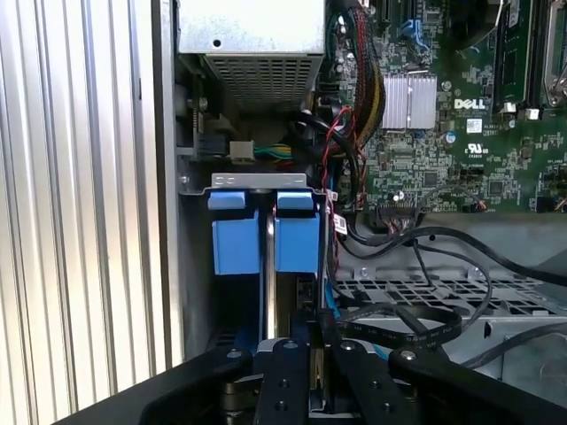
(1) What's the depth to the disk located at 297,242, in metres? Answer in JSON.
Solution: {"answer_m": 0.168}
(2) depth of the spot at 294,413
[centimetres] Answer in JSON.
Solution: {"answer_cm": 7.4}
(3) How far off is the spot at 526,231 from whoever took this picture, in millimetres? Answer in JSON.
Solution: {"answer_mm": 322}
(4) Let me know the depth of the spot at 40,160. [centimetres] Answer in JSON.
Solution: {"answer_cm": 31.4}
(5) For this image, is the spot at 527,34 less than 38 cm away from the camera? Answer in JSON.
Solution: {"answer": true}
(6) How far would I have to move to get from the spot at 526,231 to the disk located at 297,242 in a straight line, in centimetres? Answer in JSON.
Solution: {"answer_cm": 26.8}
